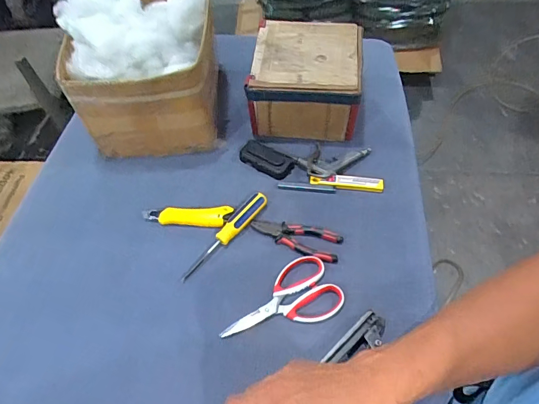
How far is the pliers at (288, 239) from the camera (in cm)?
64.3
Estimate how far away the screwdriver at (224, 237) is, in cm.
64.9
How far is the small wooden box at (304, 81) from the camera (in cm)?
78.2
